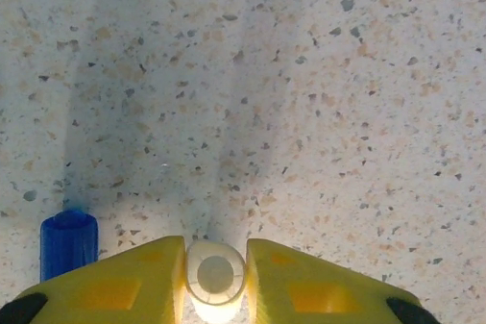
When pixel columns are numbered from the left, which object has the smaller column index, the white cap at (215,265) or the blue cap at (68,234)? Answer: the blue cap
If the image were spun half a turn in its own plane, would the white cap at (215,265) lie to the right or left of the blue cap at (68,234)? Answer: left
